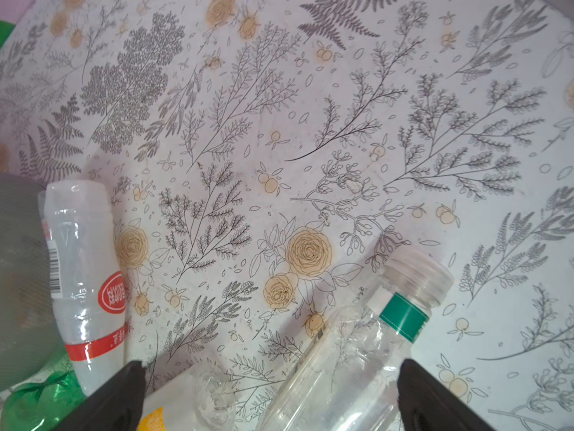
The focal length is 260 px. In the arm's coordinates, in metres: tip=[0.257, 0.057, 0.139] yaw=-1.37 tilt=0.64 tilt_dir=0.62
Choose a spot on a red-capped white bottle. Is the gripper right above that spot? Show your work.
Red-capped white bottle: at (86, 280)
Going straight down, the gripper lands at: (314, 309)
Error right in the image ≈ -0.188 m
Error up in the image ≈ 0.023 m
Image right, in the arm's axes = (cos(yaw), sin(yaw)) = (cos(-1.37), sin(-1.37)) = (0.199, -0.980)
Image up, in the arm's axes = (-sin(yaw), cos(yaw)) = (0.980, 0.199)
Move = error right × image right + error up × image up = -0.188 × (0.199, -0.980) + 0.023 × (0.980, 0.199) = (-0.015, 0.189) m
Goal = tip + move = (0.257, 0.057) + (-0.015, 0.189) = (0.242, 0.246) m
Length of the move = √((-0.015)² + 0.189²) = 0.190 m
Lined up (within 0.02 m)? 0.190 ≥ 0.02, so no
